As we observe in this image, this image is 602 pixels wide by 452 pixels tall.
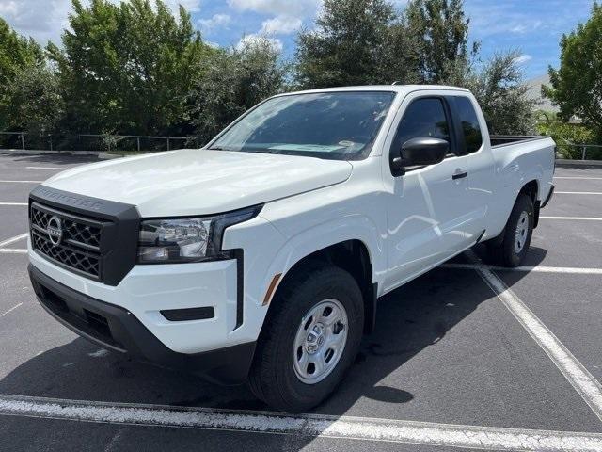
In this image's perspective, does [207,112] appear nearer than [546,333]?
No

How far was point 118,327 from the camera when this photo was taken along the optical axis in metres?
2.47

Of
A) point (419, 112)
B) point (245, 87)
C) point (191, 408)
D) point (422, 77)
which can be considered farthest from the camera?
point (422, 77)

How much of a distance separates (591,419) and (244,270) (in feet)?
7.42

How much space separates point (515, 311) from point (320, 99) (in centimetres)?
261

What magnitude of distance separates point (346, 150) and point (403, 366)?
1586mm

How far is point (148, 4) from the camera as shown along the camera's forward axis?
23047 millimetres

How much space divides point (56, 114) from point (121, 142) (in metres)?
3.37

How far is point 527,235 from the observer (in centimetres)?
613

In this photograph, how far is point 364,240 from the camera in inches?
126

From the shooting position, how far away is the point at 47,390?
333 centimetres

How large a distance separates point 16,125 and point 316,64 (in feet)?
53.7

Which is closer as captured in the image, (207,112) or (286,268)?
(286,268)

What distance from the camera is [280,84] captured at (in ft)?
71.3

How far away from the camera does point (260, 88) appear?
69.2 ft

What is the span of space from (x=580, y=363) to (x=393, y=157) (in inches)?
79.5

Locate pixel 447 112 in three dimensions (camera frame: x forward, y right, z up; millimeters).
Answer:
(4539, 1297, 1005)

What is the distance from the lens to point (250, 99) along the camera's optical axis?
2127 cm

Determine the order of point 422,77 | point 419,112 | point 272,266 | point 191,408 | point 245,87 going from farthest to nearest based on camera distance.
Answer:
point 422,77
point 245,87
point 419,112
point 191,408
point 272,266

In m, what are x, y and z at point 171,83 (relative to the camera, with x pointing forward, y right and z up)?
(23.16, -5.85, 6.44)

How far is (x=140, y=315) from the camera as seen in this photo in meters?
2.42

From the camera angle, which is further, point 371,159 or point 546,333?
point 546,333

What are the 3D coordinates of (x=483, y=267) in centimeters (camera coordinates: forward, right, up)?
(602, 215, -49)
